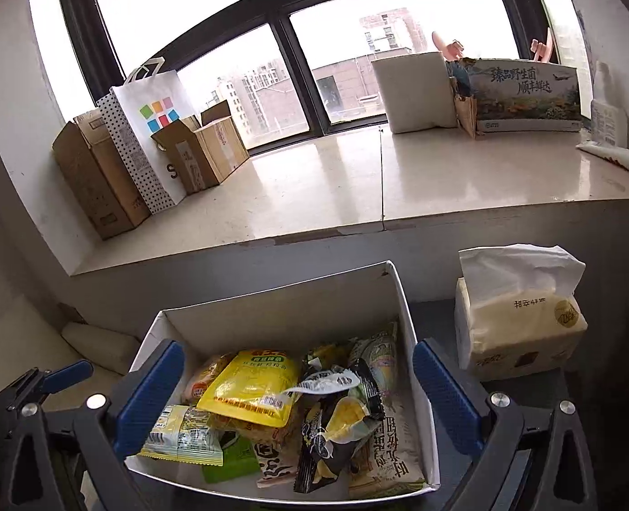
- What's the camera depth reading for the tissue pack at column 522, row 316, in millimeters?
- roughly 199 millimeters
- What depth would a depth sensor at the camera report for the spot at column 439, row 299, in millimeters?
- roughly 353 millimeters
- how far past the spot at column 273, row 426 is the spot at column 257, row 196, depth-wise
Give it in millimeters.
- roughly 307 millimeters
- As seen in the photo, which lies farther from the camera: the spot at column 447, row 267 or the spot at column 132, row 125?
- the spot at column 132, row 125
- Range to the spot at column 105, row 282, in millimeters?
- roughly 558 millimeters
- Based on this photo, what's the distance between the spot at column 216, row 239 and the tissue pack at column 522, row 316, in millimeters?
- roughly 413 millimeters
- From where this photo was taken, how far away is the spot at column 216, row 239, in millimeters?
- roughly 412 millimeters
